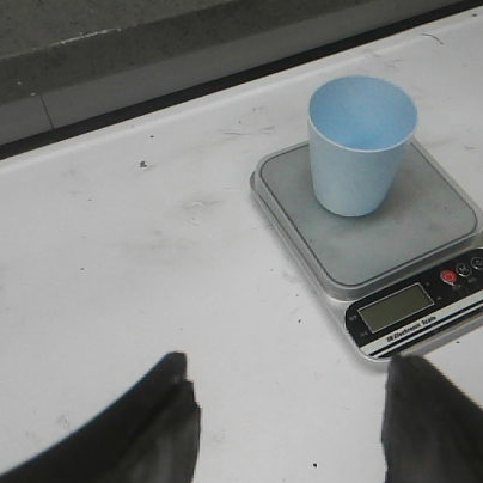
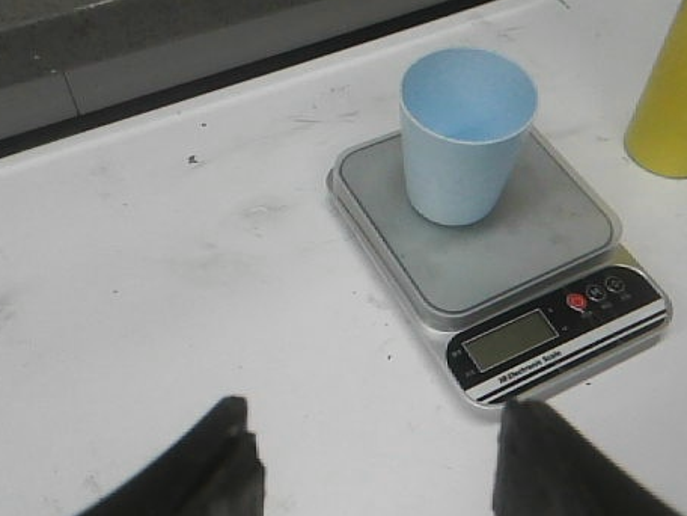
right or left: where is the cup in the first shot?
right

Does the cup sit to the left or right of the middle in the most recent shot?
right

